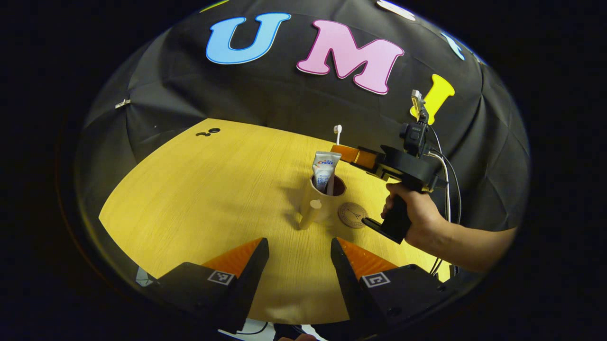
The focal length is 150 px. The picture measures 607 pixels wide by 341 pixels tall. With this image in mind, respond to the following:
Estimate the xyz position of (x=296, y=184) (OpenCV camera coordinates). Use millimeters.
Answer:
(-17, 29, 417)

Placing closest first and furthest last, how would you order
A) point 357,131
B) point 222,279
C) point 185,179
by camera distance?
point 222,279, point 185,179, point 357,131

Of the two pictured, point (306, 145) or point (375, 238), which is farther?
point (306, 145)

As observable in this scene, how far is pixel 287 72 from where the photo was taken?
435 mm

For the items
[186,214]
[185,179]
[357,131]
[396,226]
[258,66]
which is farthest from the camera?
[357,131]

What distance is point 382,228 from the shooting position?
0.655 feet

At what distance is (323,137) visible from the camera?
0.652 metres

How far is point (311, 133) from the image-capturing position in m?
0.643

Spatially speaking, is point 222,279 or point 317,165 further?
point 317,165

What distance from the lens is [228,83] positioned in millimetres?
466

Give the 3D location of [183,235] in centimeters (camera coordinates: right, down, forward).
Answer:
(-24.4, 14.1, 21.6)

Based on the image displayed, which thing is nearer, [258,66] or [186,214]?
[186,214]

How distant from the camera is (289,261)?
245mm

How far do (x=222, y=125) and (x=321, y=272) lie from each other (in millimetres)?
713

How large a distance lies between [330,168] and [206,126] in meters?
0.601

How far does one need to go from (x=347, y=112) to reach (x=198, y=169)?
0.578 metres

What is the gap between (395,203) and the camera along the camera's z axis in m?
0.197

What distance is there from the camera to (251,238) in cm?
26.4

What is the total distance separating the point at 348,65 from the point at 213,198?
629 mm

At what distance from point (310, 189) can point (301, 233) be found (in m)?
0.112

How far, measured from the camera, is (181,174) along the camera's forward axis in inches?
13.03

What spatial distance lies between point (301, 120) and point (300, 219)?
45.9 centimetres

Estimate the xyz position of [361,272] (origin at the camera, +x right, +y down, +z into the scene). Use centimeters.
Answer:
(4.1, 7.7, 7.9)
